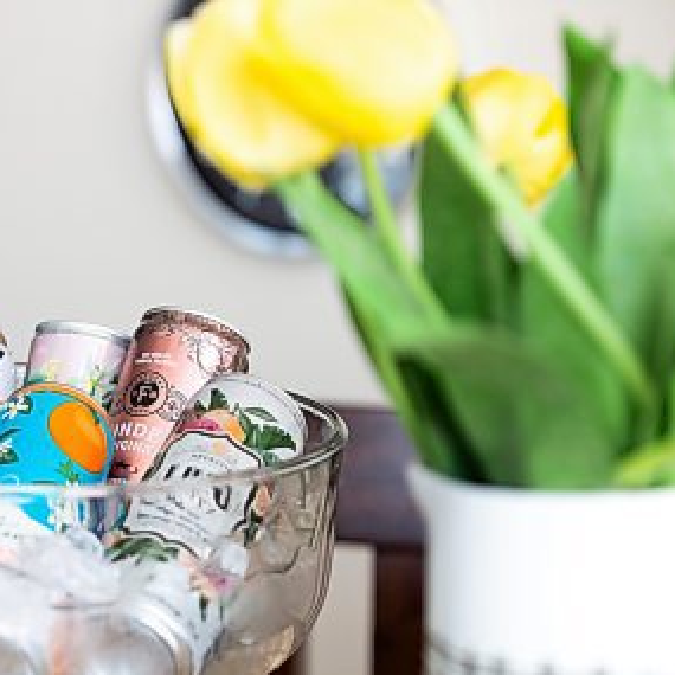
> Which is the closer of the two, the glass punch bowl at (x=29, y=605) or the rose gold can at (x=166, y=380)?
The glass punch bowl
